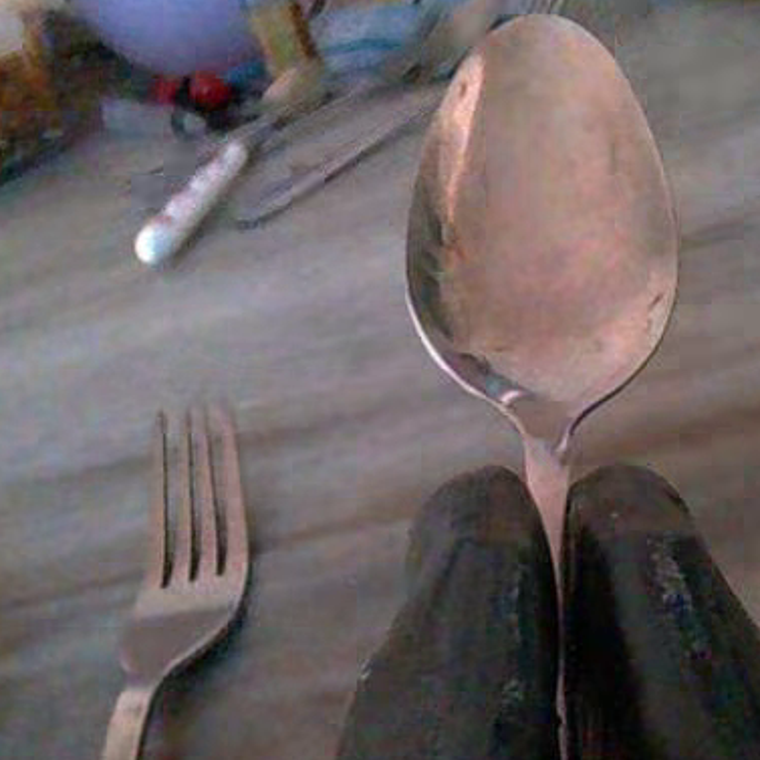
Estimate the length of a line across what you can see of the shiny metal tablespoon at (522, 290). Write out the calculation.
Physical size ≈ 4.2 cm
Edge pixels: (406, 290), (678, 290)
Apparent size = 678 - 406 = 272 px
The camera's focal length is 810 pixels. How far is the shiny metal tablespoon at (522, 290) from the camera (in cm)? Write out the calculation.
Depth = focal length * physical size / apparent size = 810 * 4.2 / 272 = 12.5 cm
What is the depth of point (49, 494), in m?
0.188
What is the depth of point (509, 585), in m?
0.071
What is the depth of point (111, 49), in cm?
41.2
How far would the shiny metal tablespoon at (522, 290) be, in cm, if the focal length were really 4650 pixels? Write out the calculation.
Depth = focal length * physical size / apparent size = 4650 * 4.2 / 272 = 71.8 cm
